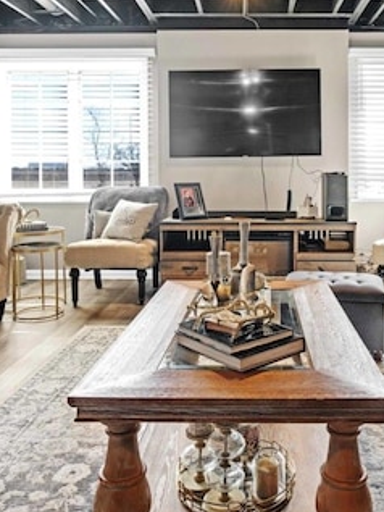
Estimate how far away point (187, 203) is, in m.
5.027
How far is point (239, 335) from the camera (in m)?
1.682
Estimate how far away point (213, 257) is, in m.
2.206
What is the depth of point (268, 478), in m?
1.578
